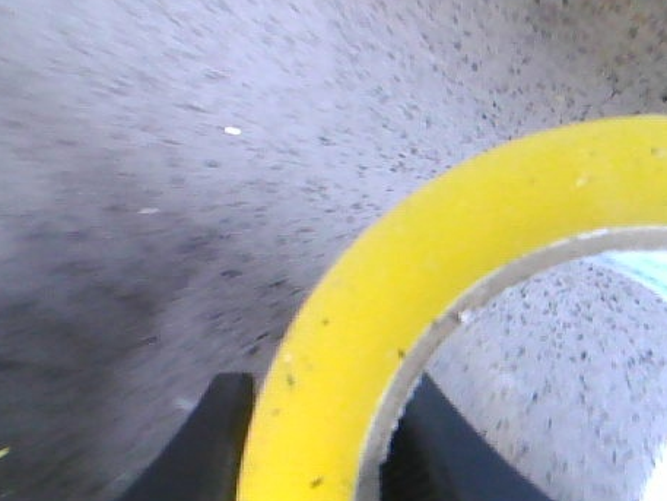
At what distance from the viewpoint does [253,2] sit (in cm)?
25.0

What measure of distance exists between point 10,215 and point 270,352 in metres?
0.10

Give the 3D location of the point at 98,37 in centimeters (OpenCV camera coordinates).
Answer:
(-8.0, -7.3, 24.4)

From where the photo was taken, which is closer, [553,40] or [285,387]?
[285,387]

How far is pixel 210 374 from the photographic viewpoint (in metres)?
0.23

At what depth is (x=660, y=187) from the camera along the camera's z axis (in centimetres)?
9.1

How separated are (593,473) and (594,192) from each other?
17.3 cm

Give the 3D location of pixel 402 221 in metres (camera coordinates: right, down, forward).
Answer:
(0.009, -0.004, 0.092)

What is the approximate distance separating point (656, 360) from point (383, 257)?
18.6 centimetres

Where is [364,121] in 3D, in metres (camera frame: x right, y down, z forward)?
(0.011, -0.044, 0.246)

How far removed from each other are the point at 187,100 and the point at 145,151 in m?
0.02

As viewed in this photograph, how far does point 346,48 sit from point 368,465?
7.34 inches

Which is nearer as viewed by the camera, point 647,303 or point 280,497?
point 280,497

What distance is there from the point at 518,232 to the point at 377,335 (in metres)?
0.02

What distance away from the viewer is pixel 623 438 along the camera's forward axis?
0.24 m

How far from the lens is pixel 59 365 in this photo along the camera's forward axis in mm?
228

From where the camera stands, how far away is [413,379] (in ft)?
0.30

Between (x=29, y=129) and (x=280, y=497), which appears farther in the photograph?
(x=29, y=129)

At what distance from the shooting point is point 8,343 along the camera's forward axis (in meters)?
0.23

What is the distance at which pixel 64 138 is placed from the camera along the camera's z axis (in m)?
0.24

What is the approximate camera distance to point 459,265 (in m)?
0.09
